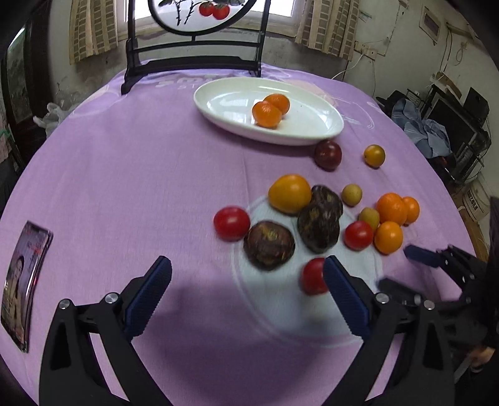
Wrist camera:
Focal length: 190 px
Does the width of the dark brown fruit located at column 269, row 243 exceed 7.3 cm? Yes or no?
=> no
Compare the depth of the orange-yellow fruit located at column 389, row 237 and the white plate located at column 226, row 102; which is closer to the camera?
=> orange-yellow fruit
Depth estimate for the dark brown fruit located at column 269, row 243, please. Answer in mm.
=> 144
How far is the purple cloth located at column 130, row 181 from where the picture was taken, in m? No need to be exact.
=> 0.19
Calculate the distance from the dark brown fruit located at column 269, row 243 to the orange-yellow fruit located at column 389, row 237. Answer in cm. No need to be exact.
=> 13
